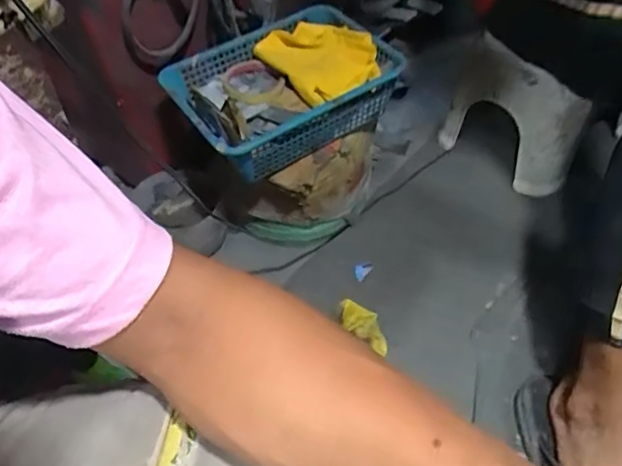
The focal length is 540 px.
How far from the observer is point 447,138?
1066 mm

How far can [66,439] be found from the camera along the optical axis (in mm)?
328

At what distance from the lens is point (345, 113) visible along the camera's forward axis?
0.77 metres

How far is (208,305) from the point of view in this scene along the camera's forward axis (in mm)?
274

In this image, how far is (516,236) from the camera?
0.93m

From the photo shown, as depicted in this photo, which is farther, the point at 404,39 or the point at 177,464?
the point at 404,39

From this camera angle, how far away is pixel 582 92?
81.9 centimetres

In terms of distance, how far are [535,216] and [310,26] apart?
0.49 meters

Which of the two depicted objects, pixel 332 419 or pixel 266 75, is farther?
pixel 266 75

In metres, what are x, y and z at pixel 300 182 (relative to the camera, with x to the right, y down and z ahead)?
(-0.016, -0.072, 0.785)

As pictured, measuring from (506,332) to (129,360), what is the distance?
648 mm

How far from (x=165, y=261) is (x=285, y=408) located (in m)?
0.09

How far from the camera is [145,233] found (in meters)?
0.27

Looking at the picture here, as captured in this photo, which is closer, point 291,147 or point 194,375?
point 194,375

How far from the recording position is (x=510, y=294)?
32.24 inches

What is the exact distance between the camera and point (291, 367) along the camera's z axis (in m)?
0.25

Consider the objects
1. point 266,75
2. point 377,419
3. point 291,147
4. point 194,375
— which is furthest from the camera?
point 266,75

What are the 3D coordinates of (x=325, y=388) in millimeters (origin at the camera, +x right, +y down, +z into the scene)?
(7, 70, 245)

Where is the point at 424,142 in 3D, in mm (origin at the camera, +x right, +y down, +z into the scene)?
(230, -184, 1102)

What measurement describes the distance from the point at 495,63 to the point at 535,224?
0.30m

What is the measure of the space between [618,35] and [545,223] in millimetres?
369

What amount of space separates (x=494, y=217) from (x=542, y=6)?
1.253ft

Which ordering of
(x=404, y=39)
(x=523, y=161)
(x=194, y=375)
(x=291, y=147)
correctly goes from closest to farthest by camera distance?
(x=194, y=375)
(x=291, y=147)
(x=523, y=161)
(x=404, y=39)
